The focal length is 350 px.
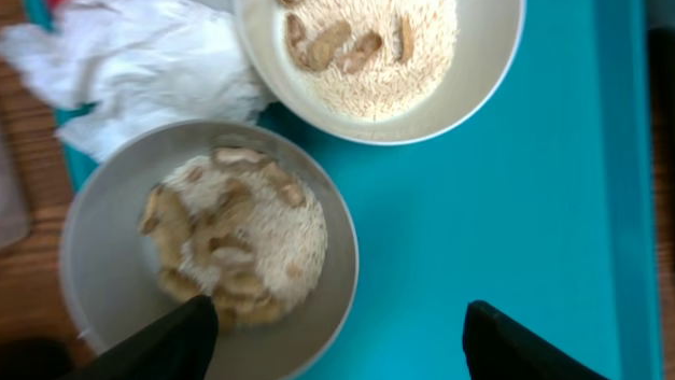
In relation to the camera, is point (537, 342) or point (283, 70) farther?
point (283, 70)

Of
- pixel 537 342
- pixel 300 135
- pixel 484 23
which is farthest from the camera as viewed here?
pixel 300 135

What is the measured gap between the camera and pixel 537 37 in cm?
19.6

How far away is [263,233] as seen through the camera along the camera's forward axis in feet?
0.60

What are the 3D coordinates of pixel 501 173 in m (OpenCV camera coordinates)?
(0.096, -0.009, 0.203)

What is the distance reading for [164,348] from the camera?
0.07 metres

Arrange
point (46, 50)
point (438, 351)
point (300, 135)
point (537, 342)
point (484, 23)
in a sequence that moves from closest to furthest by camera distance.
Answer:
point (537, 342) < point (46, 50) < point (484, 23) < point (300, 135) < point (438, 351)

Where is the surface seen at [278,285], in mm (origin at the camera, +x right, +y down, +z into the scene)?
(-31, 51, 187)

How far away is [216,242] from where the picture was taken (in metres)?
0.18

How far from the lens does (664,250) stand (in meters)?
0.22

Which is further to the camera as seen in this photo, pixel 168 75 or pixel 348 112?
pixel 348 112

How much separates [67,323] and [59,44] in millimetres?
151

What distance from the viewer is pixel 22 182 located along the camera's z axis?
0.597 feet

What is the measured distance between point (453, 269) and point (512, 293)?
0.04m

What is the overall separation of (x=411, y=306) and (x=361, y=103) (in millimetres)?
121

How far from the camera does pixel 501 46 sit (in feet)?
0.50

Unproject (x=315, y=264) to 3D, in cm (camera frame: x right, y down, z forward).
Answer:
(-1.2, 4.0, 18.9)

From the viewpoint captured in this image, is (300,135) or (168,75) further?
(300,135)

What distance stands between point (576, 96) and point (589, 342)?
0.16 metres

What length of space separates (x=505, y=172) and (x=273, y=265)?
0.14 metres

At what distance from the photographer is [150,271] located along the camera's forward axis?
0.584 feet

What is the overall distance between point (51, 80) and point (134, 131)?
0.03 meters

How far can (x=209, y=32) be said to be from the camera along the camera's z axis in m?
0.14
